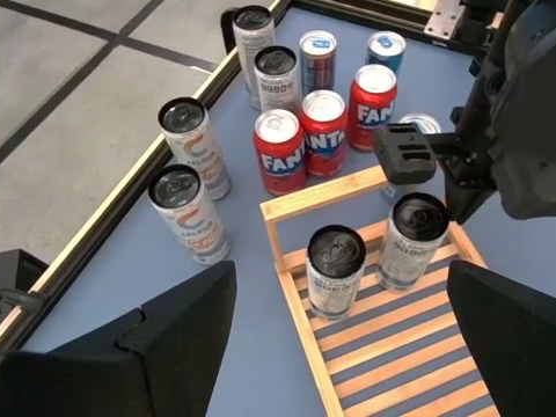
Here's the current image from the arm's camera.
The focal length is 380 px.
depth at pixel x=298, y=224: 53.2 cm
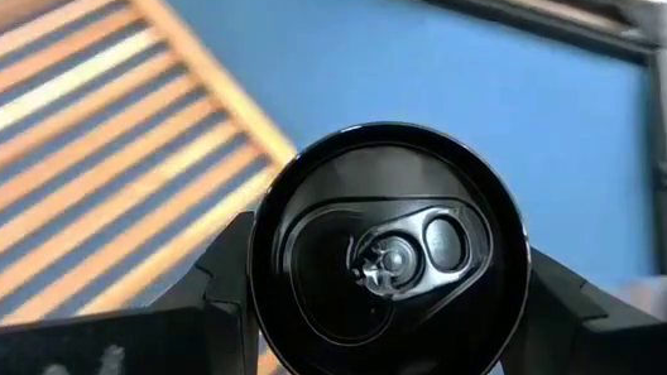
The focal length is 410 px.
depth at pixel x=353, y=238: 8.5 cm
